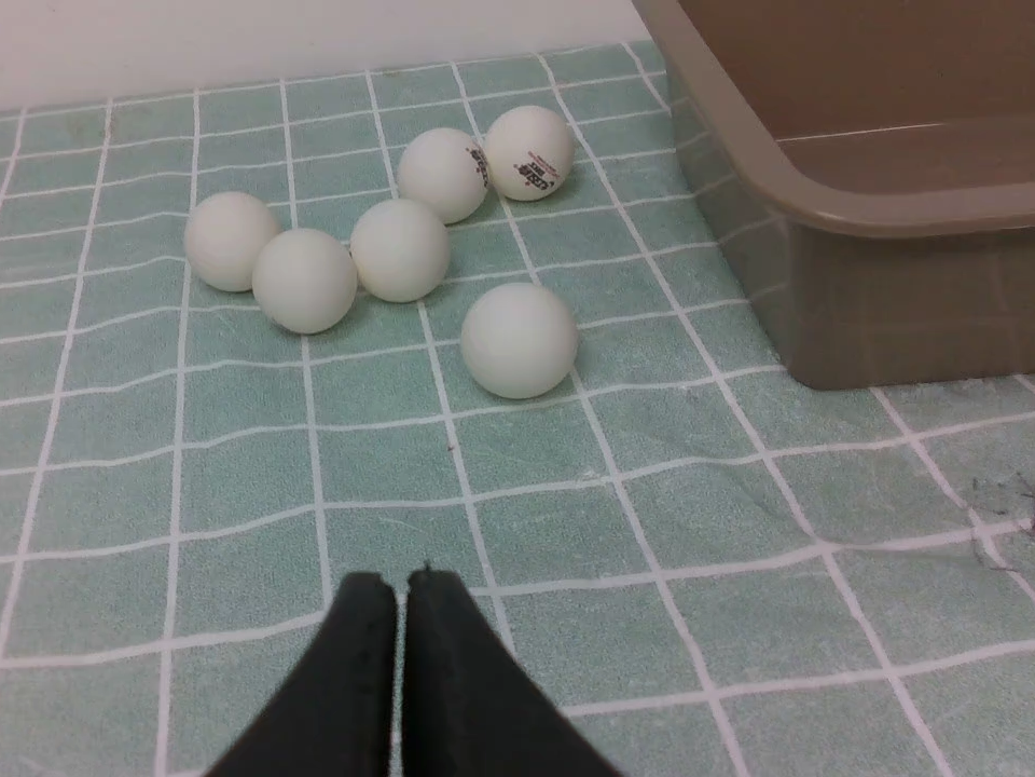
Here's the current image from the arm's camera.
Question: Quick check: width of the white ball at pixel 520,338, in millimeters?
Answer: 39 millimeters.

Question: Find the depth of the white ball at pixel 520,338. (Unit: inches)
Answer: 12.6 inches.

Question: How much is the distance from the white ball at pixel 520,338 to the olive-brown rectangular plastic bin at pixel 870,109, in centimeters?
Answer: 25.2 centimeters.

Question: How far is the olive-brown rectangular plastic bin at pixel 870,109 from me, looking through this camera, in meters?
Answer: 0.453 meters.

